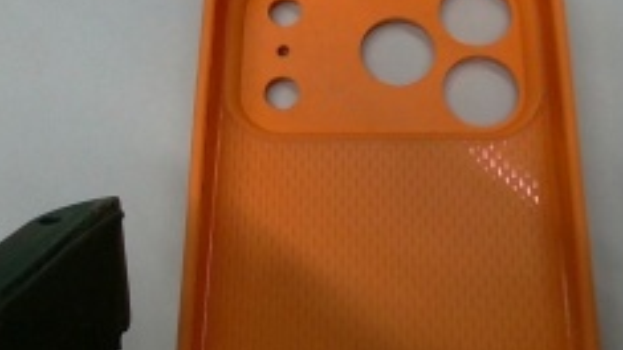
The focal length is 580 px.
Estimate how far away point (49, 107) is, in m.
0.13
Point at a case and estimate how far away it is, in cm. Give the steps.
Pixel: (396, 255)
Opposite edges: (189, 208), (584, 208)
Size in the image = 584 - 189 = 395 px
True size ≈ 7.7 cm
Depth = focal length × true size / size in the image = 580 × 7.7 / 395 = 11.3 cm
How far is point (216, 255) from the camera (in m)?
0.12
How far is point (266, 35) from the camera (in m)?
0.13
